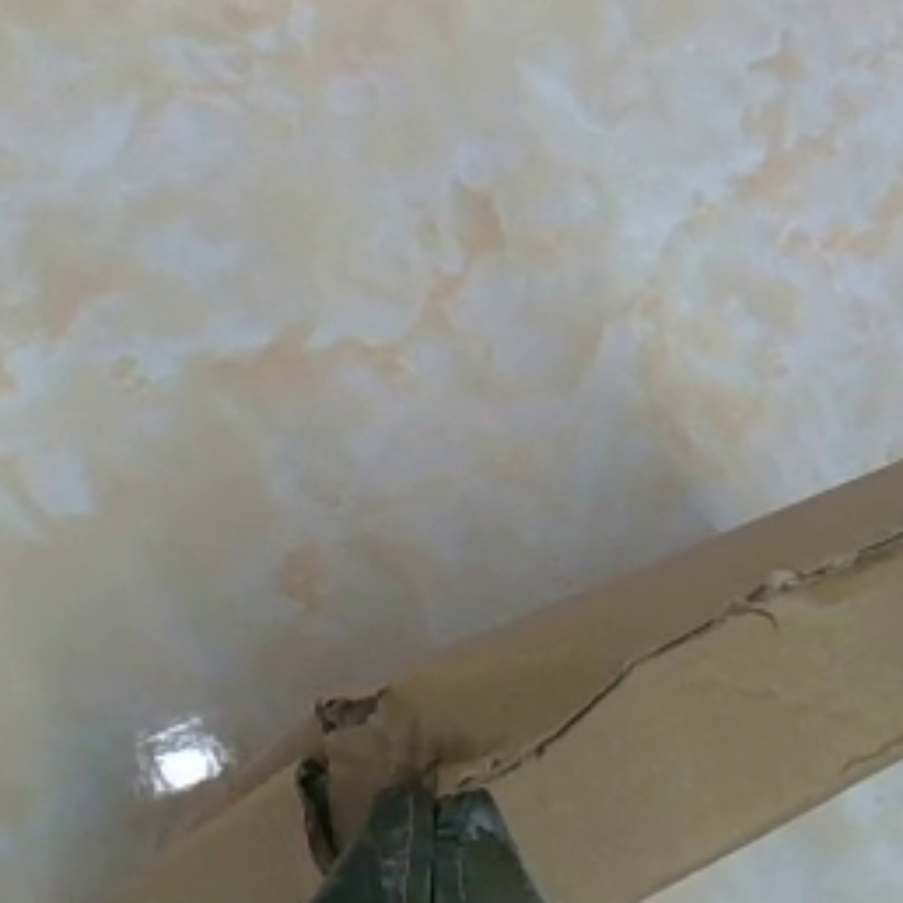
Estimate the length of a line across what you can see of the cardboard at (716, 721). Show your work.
Real size ≈ 3.8 cm
Edges: (652, 566), (762, 831)
Apparent size = sqrt((762 - 652)^2 + (831 - 566)^2) = 287 px
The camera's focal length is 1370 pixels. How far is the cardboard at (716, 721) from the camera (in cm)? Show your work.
Distance from the camera = focal length * real size / apparent size = 1370 * 3.8 / 287 = 18.1 cm
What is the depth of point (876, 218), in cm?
42.5
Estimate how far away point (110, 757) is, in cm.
27.5
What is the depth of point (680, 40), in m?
0.403
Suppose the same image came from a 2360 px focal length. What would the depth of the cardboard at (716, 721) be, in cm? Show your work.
Distance from the camera = focal length * real size / apparent size = 2360 * 3.8 / 287 = 31.2 cm
